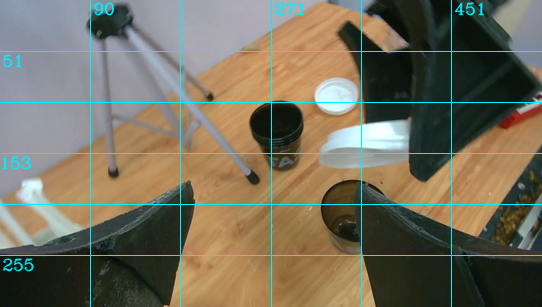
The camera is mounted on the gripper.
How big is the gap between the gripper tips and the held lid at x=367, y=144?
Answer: 72 millimetres
